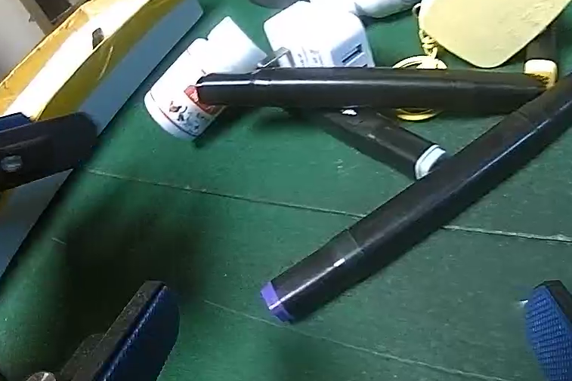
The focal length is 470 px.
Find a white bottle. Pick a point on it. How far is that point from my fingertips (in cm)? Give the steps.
Where the fingertips would meet: pixel (350, 291), depth ≈ 12.9 cm
White bottle: pixel (174, 105), depth ≈ 21.5 cm
Ahead = object depth - fingertip depth = 21.5 - 12.9 = 8.6 cm
Right of the fingertips ≈ -8.5 cm
Down from the fingertips ≈ -6.5 cm
Distance = √(ahead² + right² + down²) = √(8.6² + (-8.5)² + (-6.5)²) = 13.7 cm
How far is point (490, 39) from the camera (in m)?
0.189
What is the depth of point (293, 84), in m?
0.187
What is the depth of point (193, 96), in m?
0.214
